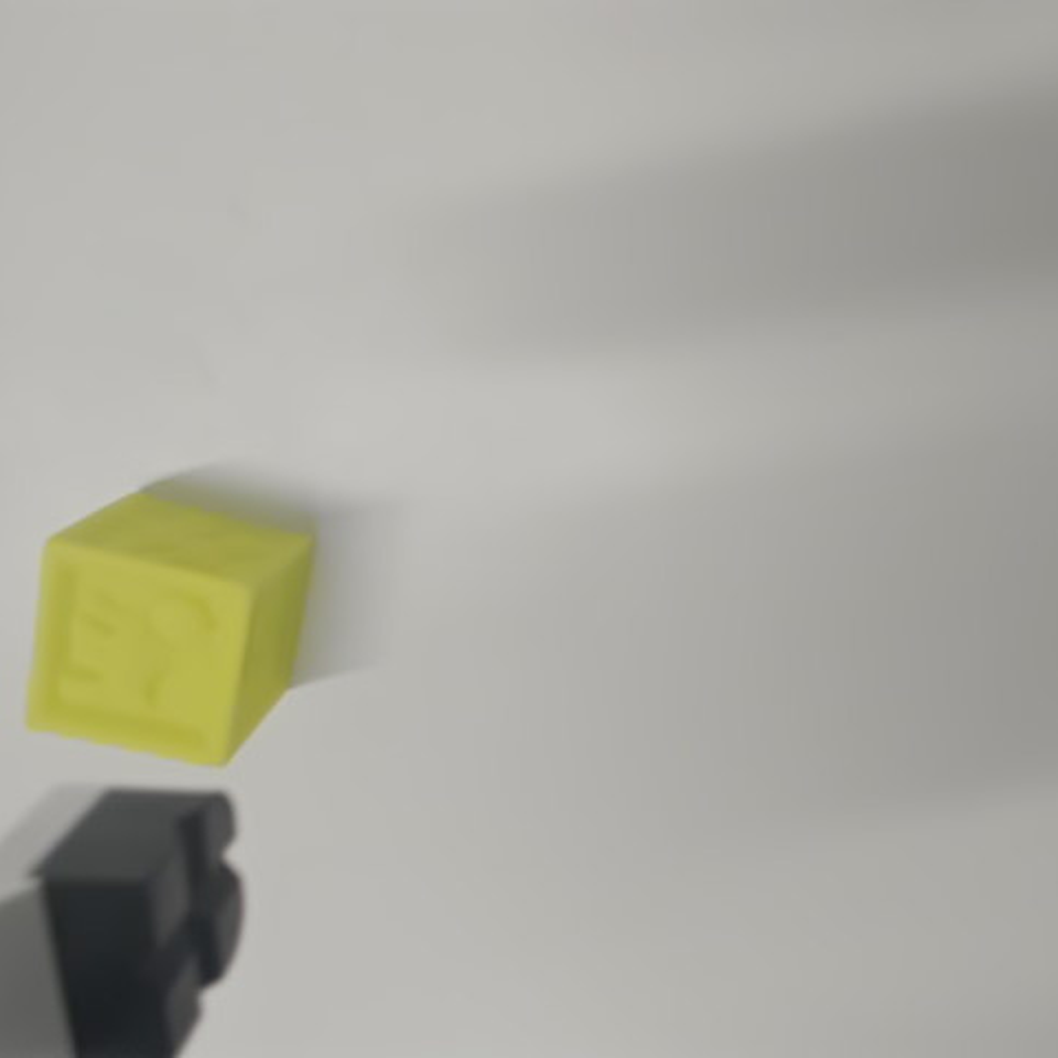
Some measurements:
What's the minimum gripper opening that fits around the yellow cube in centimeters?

7.2

